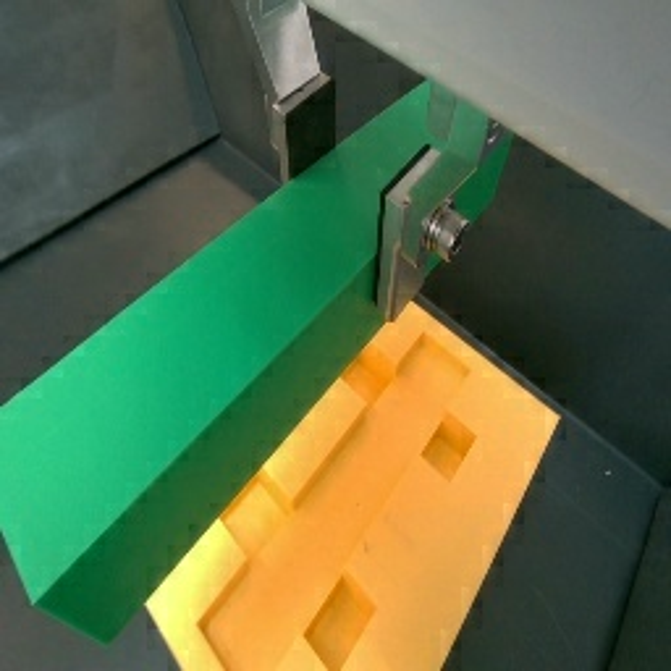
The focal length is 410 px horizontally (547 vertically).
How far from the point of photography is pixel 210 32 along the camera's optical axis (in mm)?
475

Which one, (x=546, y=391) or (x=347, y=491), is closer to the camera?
(x=347, y=491)

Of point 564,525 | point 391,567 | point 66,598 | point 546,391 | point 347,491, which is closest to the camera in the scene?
point 66,598

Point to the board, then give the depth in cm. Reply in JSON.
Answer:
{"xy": [397, 525], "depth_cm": 22.8}

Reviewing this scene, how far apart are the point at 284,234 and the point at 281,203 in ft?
0.038

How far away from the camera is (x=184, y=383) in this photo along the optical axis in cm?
9.7

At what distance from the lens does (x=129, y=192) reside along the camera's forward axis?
0.471 m

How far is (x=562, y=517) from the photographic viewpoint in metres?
0.288

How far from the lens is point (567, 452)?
314mm

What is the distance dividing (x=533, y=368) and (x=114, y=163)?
46.2cm

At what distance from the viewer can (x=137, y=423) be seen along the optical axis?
0.091m

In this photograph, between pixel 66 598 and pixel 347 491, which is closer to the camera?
pixel 66 598

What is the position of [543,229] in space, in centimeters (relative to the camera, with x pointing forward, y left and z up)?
(29.7, -15.8, 5.8)

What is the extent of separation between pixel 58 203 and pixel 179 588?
36.3 centimetres

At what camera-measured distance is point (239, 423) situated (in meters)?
0.101

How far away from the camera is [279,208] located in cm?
12.9

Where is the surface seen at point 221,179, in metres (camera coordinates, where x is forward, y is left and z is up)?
(0.488, 0.128, 0.140)

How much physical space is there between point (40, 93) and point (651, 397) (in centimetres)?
59.3
